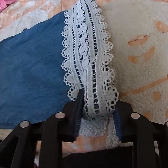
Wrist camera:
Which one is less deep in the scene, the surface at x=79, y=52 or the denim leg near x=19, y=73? surface at x=79, y=52
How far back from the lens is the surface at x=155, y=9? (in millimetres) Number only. 146
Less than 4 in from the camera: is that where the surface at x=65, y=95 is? no
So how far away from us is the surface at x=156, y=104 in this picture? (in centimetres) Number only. 10.2
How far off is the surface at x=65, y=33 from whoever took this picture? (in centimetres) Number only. 17.0
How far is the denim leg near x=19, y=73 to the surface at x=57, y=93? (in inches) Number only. 3.6
